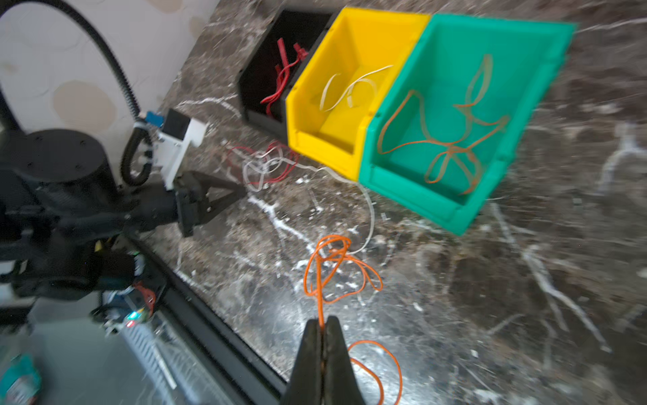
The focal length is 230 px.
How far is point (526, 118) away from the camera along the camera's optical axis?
0.598 feet

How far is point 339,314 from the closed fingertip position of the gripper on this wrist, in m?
0.189

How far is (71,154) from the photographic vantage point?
0.207 meters

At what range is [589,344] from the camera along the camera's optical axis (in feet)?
0.609

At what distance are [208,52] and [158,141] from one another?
0.412 m

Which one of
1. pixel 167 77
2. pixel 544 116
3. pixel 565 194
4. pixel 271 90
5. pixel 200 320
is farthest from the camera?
pixel 167 77

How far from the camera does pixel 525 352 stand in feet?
0.652

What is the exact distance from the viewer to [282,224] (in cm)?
33.6

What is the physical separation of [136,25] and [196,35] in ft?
0.493

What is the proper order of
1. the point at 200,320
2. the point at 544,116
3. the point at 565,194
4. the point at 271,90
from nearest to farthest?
the point at 565,194 → the point at 544,116 → the point at 200,320 → the point at 271,90

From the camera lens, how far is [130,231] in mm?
274

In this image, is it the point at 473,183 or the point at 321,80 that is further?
the point at 321,80

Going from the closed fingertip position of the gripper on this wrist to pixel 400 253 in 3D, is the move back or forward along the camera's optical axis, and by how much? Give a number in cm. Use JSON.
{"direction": "forward", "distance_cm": 16.6}

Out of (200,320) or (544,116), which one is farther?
(200,320)

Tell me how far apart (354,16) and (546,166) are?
10.74 inches

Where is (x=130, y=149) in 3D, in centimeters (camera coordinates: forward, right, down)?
(25.8, -21.9, -5.5)

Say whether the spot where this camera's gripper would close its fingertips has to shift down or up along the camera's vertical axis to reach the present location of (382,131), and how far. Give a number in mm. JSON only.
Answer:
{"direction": "up", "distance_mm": 118}

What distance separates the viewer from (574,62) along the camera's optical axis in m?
0.248

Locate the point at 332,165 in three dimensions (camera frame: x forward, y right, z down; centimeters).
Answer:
(29.1, 1.3, -4.3)

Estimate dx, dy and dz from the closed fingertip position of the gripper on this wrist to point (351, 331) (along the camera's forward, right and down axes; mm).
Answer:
(163, 32, 87)

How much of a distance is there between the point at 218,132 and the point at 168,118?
19.1cm

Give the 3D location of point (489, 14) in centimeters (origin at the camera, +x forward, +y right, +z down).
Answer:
(30.4, 22.5, -23.4)

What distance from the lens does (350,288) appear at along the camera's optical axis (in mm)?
272

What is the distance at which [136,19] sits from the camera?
54.9 centimetres

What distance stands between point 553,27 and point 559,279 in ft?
0.672

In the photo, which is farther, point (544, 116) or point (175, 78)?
point (175, 78)

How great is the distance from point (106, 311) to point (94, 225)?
0.282m
